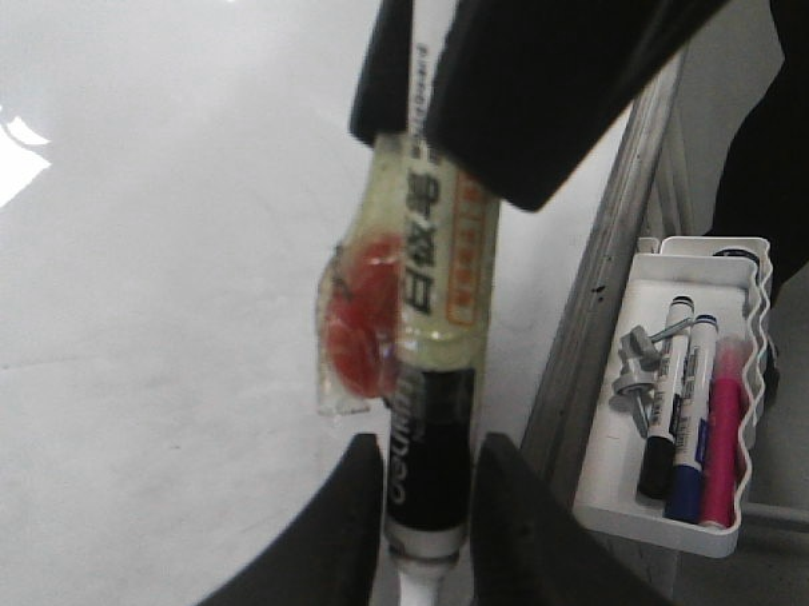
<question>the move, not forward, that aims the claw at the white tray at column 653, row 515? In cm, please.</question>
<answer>right 12.5cm / down 16.6cm</answer>
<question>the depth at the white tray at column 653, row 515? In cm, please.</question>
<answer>approx. 35.8cm</answer>
